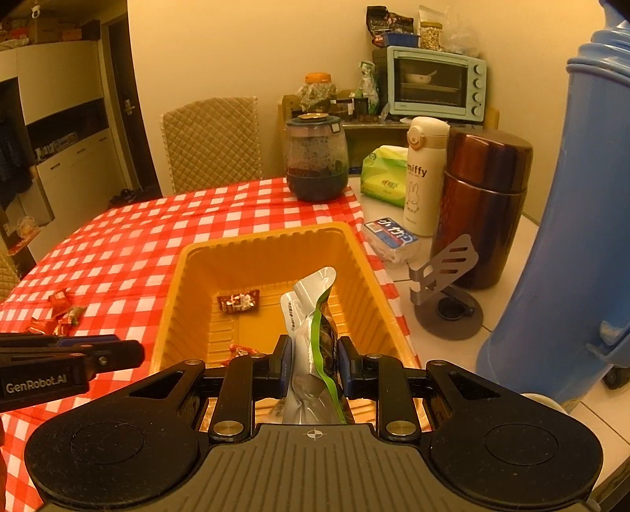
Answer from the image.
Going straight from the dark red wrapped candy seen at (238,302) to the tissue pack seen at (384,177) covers 373 mm.
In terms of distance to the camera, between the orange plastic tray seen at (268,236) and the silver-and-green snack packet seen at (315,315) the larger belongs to the orange plastic tray.
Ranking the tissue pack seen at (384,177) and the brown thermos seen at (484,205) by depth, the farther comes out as the tissue pack.
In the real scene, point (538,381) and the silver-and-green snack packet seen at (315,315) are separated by 195 mm, point to point.
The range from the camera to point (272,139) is 1319 mm.
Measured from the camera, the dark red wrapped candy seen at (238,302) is 340 mm away.
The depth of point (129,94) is 2271 mm.
